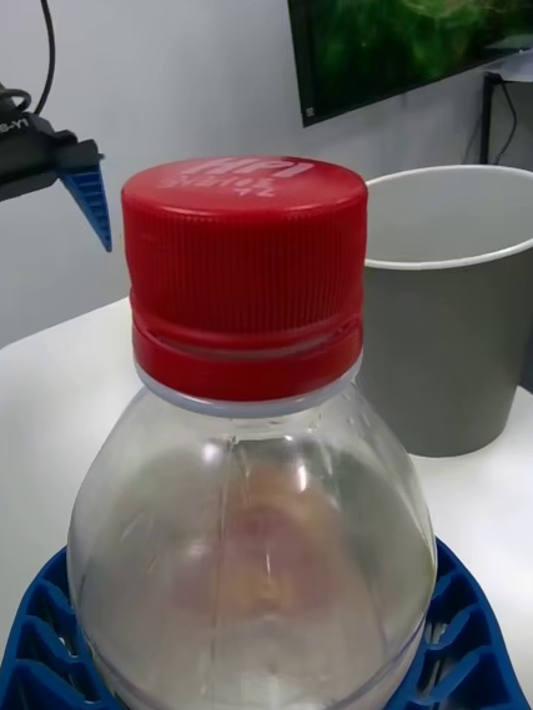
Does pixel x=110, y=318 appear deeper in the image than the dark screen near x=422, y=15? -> nope
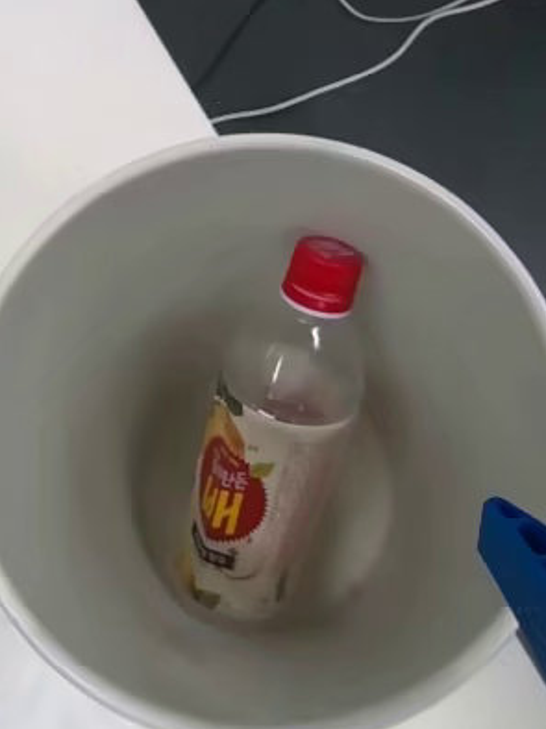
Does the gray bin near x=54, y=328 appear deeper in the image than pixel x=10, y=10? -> nope
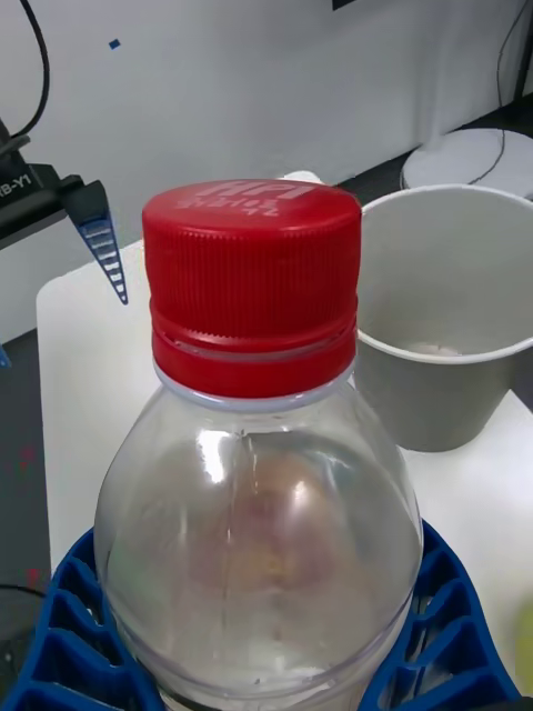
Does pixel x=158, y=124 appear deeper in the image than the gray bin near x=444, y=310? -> yep
